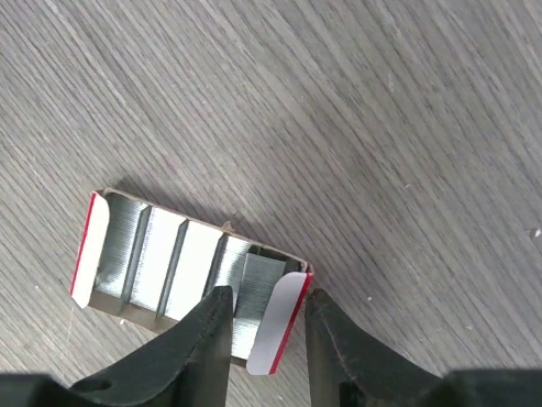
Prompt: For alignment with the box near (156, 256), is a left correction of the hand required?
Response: Yes

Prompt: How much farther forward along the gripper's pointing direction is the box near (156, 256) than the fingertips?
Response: 1.3 centimetres

